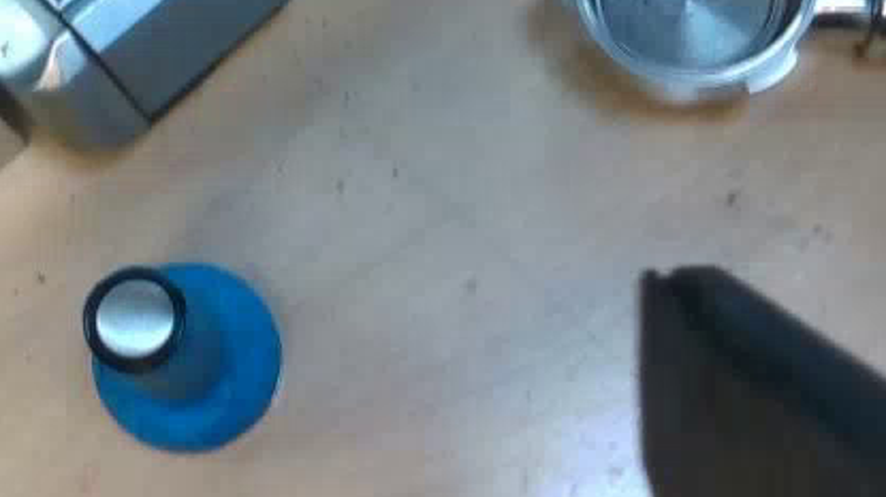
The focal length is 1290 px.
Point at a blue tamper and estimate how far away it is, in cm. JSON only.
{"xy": [182, 335], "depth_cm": 29.1}
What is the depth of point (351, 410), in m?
0.349
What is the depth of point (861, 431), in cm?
8.5
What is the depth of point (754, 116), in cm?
36.2
